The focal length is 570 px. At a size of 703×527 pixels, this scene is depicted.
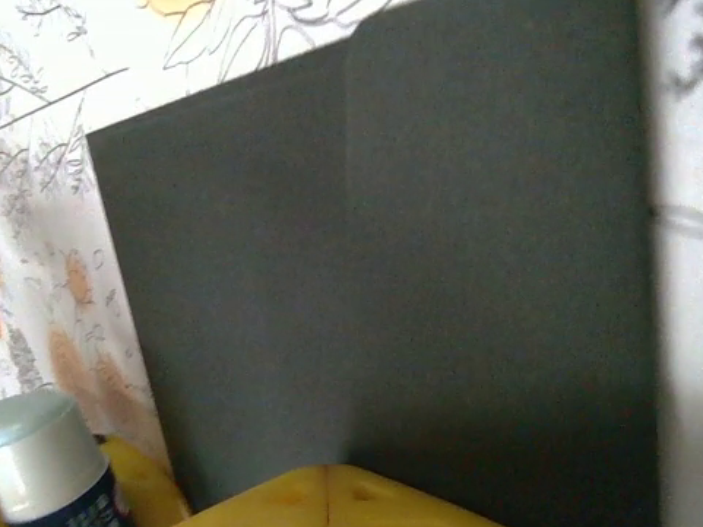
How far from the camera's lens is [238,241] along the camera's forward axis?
0.102 m

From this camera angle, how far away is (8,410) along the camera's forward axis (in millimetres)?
122

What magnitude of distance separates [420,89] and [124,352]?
4.92 inches

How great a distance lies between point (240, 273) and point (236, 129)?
26mm

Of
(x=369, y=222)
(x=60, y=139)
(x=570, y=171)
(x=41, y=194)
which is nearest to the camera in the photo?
(x=570, y=171)

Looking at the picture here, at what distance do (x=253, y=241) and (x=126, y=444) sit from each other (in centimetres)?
10.0

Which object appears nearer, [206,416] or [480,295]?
[480,295]

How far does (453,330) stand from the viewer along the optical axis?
0.237 feet

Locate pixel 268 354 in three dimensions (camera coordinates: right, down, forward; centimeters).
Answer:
(-1.5, 1.7, 10.4)

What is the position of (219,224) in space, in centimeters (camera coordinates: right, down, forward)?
(-2.4, -0.7, 10.5)

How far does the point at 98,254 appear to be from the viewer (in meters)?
0.153

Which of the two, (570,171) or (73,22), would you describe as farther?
(73,22)

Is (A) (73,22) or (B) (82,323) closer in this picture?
(A) (73,22)

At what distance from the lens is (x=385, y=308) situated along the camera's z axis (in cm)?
8.0

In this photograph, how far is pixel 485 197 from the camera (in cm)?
6.5

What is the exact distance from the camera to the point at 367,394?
3.44 inches

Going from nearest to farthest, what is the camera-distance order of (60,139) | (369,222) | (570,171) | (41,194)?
(570,171), (369,222), (60,139), (41,194)

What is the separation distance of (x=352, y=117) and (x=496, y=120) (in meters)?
0.021

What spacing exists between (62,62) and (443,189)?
0.114 metres

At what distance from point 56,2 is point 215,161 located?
6.9 centimetres

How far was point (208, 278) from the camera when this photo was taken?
11.3 centimetres

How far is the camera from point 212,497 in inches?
5.53

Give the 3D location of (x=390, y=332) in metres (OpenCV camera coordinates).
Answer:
(0.005, 0.010, 0.080)
